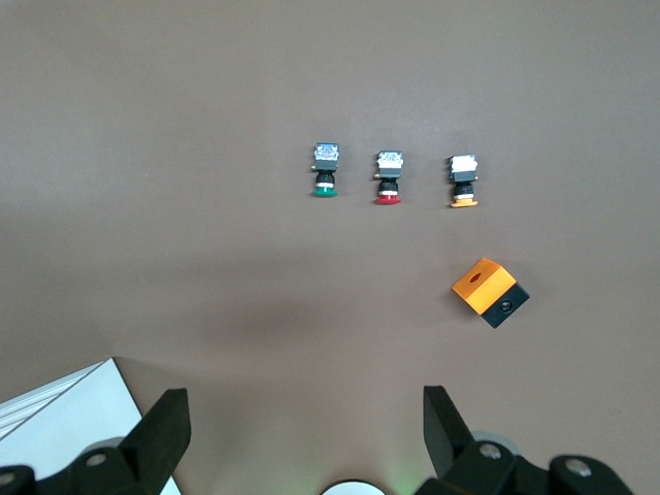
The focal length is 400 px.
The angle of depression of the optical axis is 81°.
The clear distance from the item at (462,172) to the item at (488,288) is 84 mm.
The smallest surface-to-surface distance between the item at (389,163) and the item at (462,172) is 71 mm.
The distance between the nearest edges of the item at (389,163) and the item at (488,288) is 155 mm.
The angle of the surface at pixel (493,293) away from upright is 86°.
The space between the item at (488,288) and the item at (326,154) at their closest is 235 mm.
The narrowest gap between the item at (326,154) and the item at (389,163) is 57 mm.
